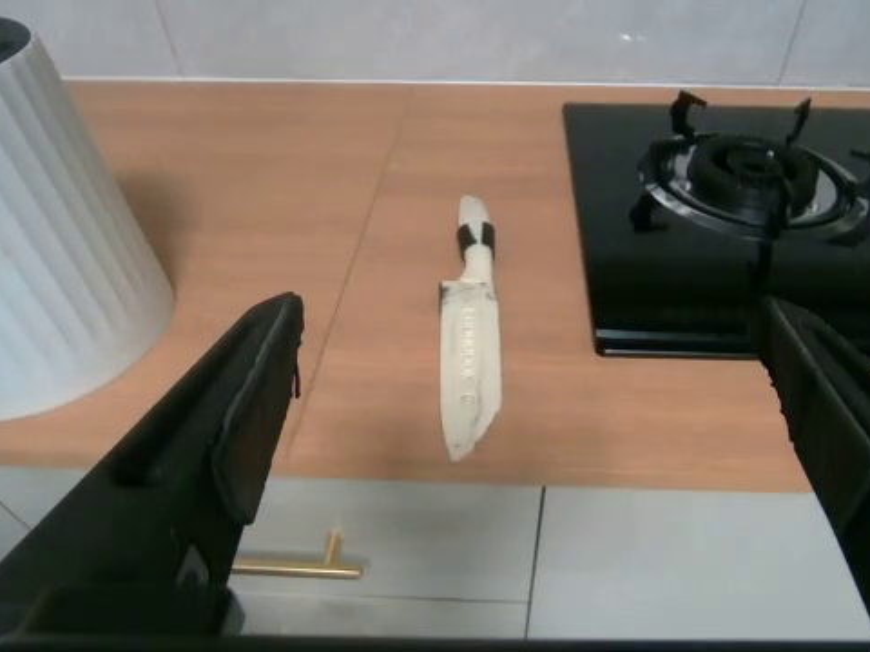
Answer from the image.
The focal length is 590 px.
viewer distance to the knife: 42.3 centimetres
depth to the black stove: 55.3 centimetres
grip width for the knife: 4.0 centimetres
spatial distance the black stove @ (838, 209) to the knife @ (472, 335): 38.3 centimetres
